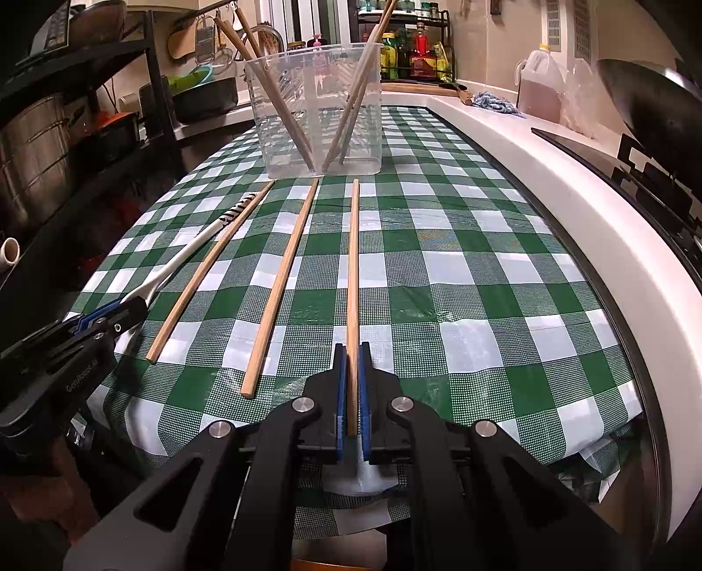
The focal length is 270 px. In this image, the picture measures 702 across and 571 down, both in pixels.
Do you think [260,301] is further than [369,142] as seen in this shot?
No

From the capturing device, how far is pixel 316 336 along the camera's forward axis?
0.470 ft

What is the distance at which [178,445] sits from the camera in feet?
0.310

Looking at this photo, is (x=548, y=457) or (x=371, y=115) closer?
(x=548, y=457)

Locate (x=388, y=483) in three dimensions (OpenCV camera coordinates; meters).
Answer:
(0.015, 0.079, 0.087)

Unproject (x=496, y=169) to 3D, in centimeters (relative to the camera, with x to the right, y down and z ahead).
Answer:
(19.8, -16.0, 30.3)

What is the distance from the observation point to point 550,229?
7.91 inches

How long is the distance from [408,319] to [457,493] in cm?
10.7

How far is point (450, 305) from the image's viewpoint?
0.151 m

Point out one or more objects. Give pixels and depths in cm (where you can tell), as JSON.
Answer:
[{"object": "clear plastic holder", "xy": [320, 110]}, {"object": "wok", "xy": [658, 110]}, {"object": "spoon", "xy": [177, 258], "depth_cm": 19.6}]

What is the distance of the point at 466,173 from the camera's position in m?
0.287

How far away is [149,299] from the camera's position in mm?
167

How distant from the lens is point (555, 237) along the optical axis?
0.633 ft

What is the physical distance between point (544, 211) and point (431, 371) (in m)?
0.211

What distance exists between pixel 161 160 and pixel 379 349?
99.5cm

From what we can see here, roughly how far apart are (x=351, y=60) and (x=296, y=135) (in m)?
0.107

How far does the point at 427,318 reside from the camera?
146mm

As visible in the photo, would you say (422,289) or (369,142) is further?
(369,142)
